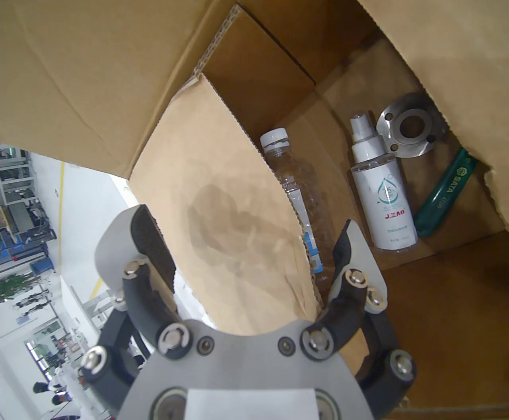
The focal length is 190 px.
Judging from the image, the white spray bottle is about 0.137 m long.
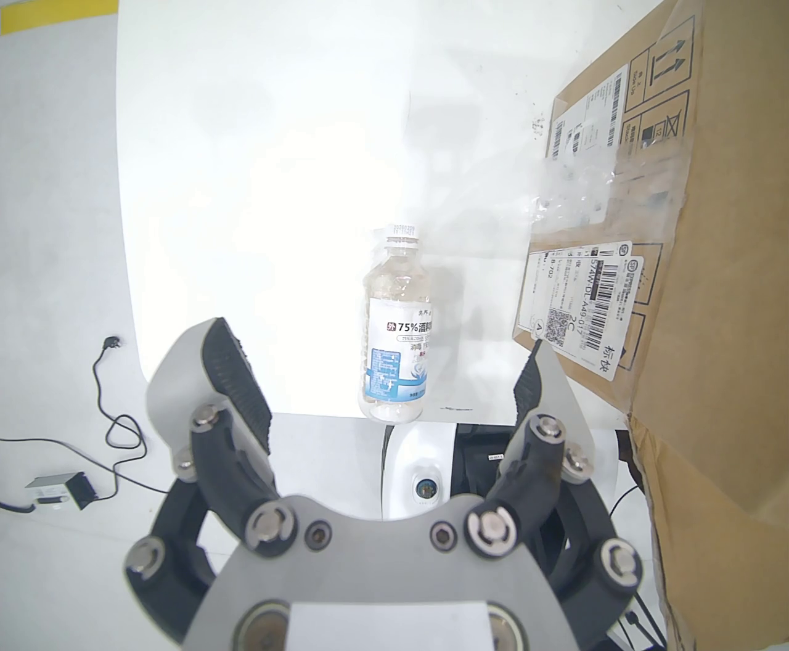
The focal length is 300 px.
Judging from the image, the blue-and-white label is about 0.089 m long.
